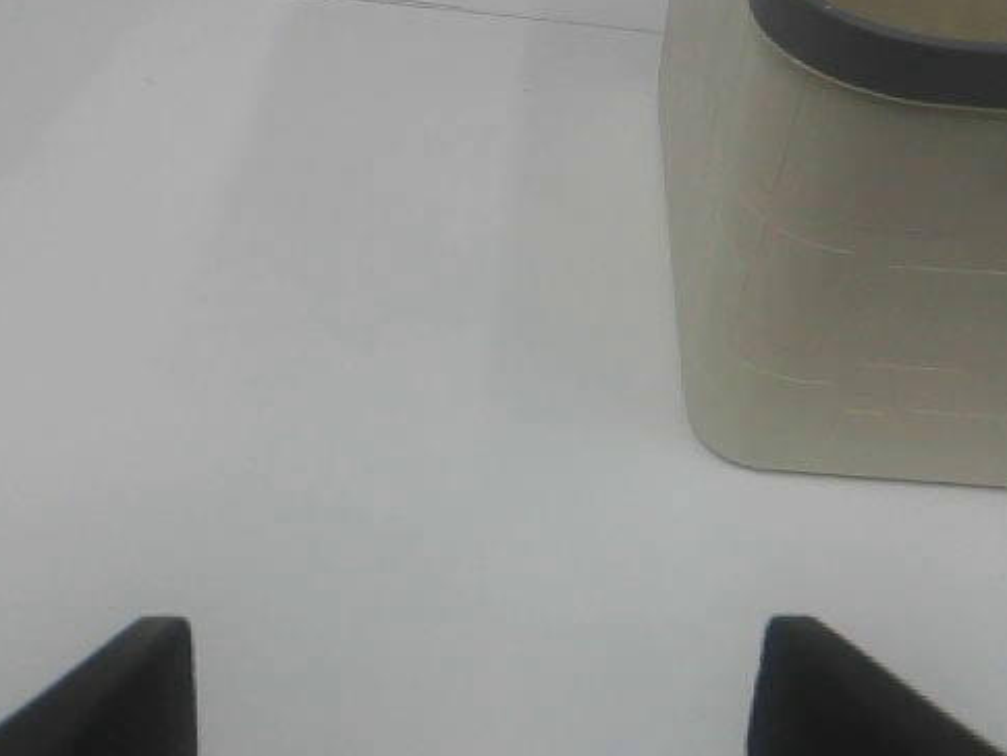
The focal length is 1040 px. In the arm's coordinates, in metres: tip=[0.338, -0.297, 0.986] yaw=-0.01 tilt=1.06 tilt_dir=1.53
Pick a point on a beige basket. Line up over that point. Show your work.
Beige basket: at (910, 271)
Spot straight below the gripper: below the image
Error right in the image ≈ 0.149 m
Error up in the image ≈ 0.199 m
Image right, in the arm's axes = (cos(yaw), sin(yaw)) = (cos(-0.01), sin(-0.01)) = (1.000, -0.010)
Image up, in the arm's axes = (-sin(yaw), cos(yaw)) = (0.010, 1.000)
Move = error right × image right + error up × image up = 0.149 × (1.000, -0.010) + 0.199 × (0.010, 1.000) = (0.151, 0.198) m
Goal = tip + move = (0.338, -0.297) + (0.151, 0.198) = (0.489, -0.099) m
Distance to move = √(0.151² + 0.198²) = 0.249 m
Already lined up (within 0.02 m)? 0.249 ≥ 0.02, so no
